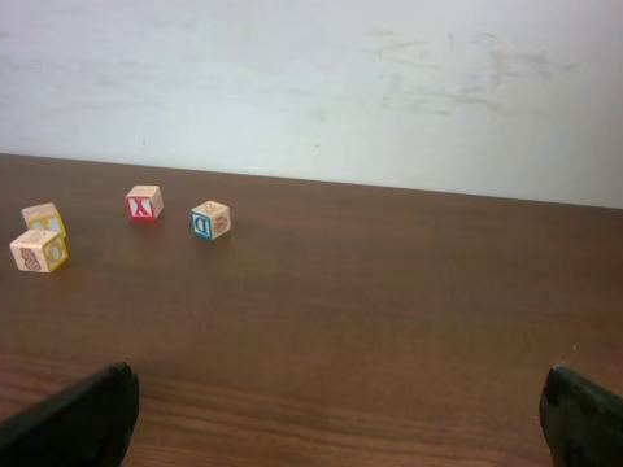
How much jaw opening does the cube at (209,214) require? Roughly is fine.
approx. 4 centimetres
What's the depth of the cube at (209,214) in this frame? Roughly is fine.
approx. 46 centimetres
